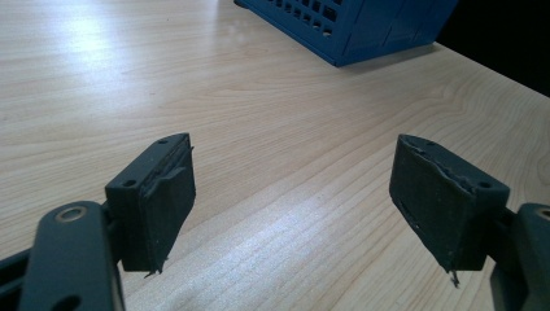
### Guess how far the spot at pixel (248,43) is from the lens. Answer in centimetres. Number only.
32

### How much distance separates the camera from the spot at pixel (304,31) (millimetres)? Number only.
343

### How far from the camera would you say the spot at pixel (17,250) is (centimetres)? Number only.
12

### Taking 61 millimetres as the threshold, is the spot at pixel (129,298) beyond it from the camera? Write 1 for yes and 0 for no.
1

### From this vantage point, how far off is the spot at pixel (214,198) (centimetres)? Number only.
17

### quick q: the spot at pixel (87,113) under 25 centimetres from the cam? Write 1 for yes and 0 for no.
1

